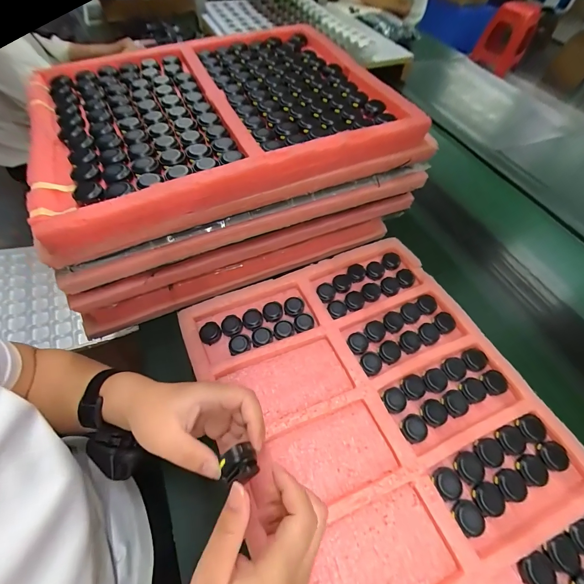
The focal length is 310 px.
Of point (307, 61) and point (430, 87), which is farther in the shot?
point (430, 87)

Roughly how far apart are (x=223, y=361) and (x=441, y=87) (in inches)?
57.03

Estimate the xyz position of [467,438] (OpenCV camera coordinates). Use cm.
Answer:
(20.4, 17.0, 35.5)

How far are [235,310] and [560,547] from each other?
446 mm

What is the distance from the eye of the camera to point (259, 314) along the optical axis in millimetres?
452

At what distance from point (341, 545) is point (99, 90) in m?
0.657

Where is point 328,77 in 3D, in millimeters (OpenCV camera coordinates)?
(54, -315, 449)

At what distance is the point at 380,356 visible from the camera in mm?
414

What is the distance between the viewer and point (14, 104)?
667 mm

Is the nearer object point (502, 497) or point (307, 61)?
point (502, 497)

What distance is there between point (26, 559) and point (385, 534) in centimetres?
30.7

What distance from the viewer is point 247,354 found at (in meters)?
0.409

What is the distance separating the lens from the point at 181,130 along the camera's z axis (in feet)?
1.252

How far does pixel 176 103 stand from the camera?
41.9cm

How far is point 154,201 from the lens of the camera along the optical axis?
30.6 centimetres

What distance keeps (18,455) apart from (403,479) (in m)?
0.359

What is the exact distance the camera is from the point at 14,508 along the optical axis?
228mm

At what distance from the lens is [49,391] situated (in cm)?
35.0

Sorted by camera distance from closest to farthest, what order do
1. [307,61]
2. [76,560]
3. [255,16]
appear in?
1. [76,560]
2. [307,61]
3. [255,16]

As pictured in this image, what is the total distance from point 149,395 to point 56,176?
26.0 cm

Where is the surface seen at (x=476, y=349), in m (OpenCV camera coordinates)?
(0.249, 0.078, 0.413)

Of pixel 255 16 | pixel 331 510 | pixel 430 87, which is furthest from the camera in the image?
pixel 430 87

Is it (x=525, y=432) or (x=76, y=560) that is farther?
(x=525, y=432)
